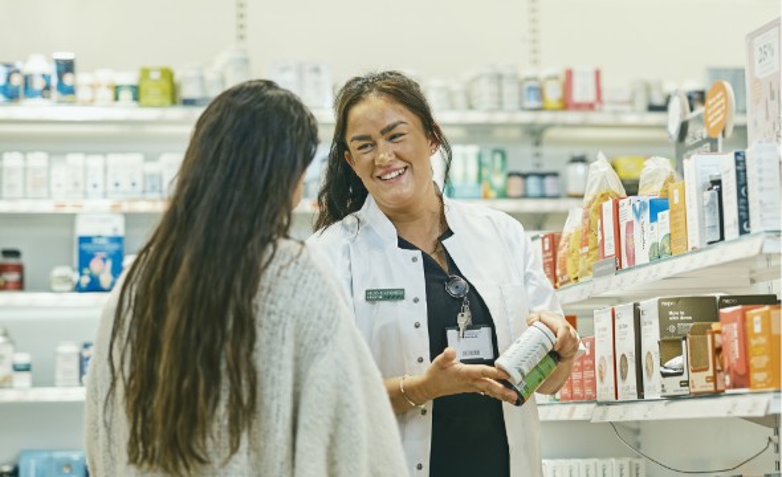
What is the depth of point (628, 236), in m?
2.96
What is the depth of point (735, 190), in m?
2.35
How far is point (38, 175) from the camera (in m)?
5.23
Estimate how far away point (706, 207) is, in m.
2.54
